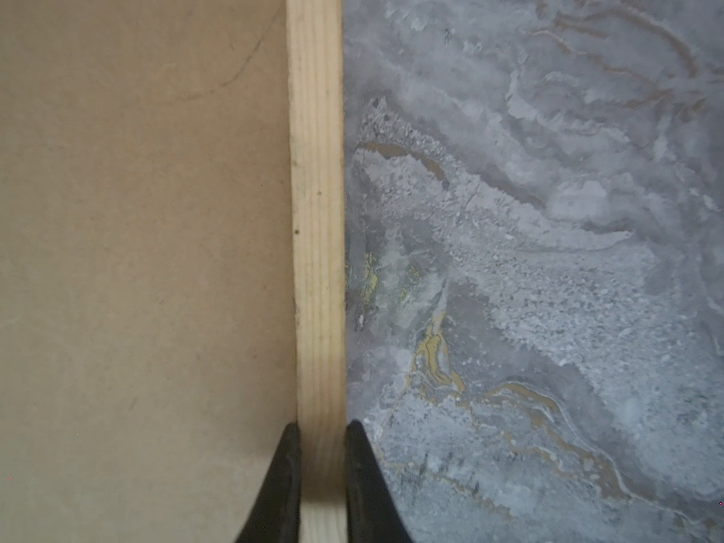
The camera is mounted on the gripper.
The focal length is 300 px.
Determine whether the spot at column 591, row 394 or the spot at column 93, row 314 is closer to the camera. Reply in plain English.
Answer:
Looks like the spot at column 93, row 314.
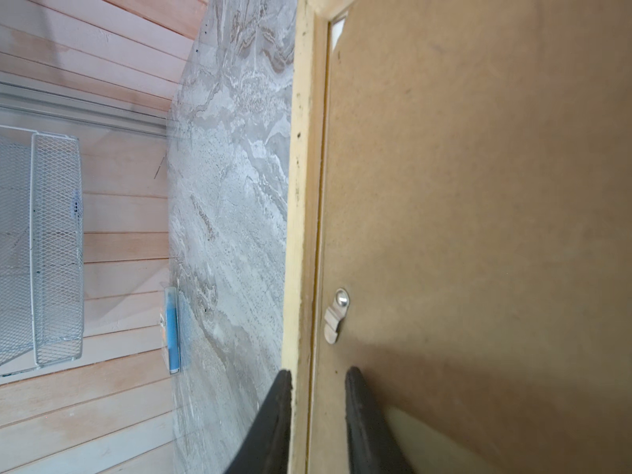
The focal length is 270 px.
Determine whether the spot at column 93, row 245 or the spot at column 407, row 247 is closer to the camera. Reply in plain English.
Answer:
Looks like the spot at column 407, row 247.
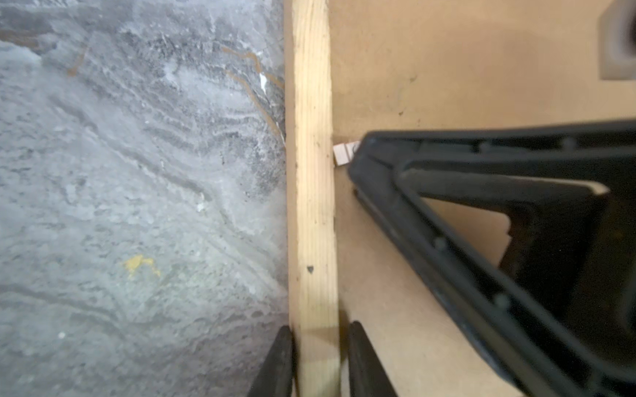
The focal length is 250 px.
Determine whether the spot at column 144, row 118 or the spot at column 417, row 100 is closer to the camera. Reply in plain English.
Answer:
Looks like the spot at column 144, row 118.
